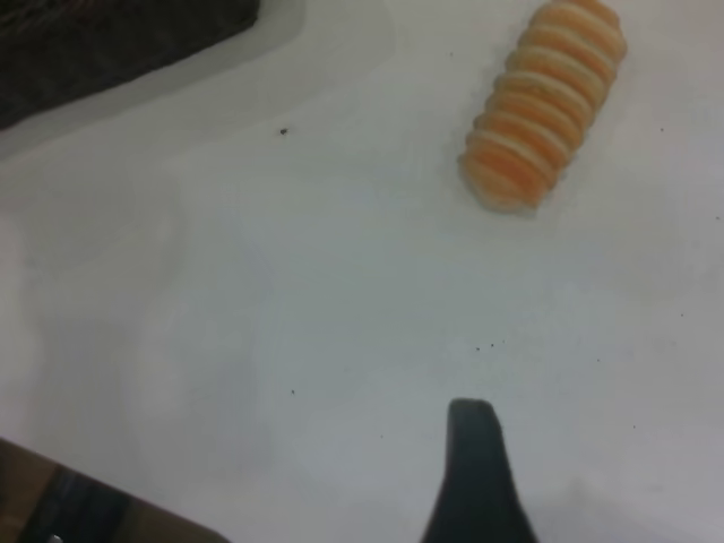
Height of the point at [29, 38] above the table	7.6 cm
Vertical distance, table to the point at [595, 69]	3.4 cm
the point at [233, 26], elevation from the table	1.7 cm
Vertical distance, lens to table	40.3 cm
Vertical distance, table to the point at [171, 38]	3.0 cm
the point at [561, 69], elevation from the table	4.2 cm
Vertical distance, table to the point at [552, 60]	4.2 cm
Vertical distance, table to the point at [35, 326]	0.0 cm
